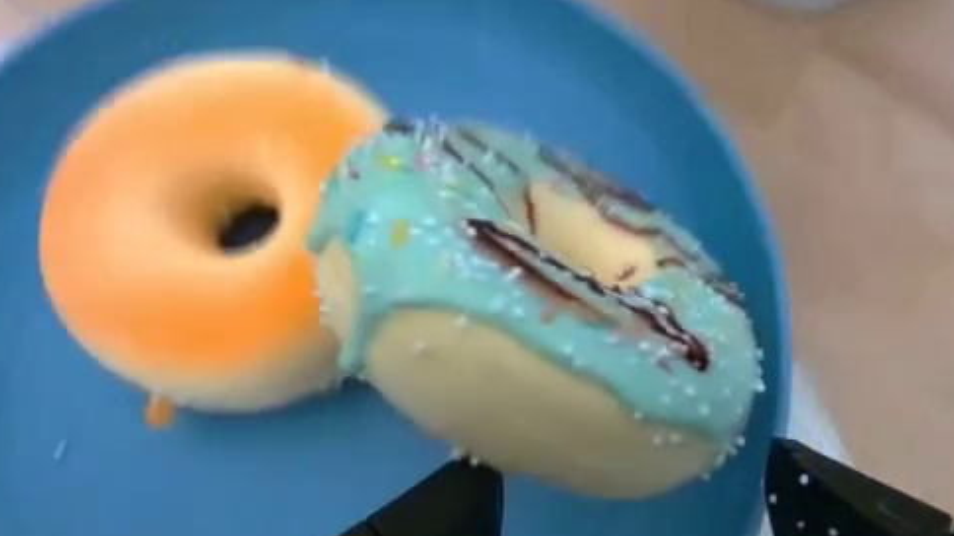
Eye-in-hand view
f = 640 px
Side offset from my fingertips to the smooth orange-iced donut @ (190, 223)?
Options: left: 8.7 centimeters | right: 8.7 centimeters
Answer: left: 8.7 centimeters
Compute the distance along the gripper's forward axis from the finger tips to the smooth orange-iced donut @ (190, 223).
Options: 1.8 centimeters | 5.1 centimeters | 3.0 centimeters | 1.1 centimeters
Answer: 3.0 centimeters
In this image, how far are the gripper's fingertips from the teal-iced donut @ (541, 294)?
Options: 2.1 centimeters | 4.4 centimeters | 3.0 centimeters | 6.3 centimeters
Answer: 4.4 centimeters
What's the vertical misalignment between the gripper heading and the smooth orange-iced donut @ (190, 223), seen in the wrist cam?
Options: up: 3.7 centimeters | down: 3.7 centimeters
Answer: up: 3.7 centimeters
